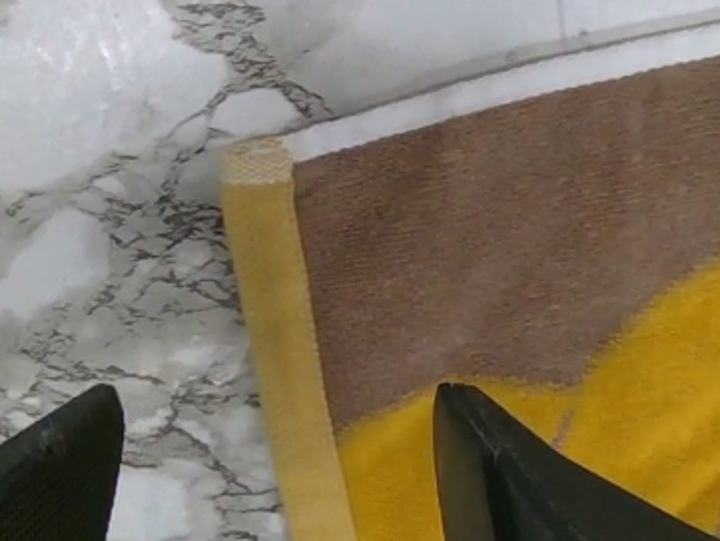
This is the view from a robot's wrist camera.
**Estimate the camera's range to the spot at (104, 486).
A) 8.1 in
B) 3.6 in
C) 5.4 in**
C

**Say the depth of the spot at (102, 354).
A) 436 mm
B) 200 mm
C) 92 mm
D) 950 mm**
B

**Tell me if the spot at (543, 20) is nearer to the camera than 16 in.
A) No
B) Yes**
B

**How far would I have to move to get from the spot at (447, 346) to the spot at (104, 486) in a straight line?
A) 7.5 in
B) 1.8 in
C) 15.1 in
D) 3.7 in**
D

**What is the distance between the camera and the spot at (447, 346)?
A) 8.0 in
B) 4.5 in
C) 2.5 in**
A

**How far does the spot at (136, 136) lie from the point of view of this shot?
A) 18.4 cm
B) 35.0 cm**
A

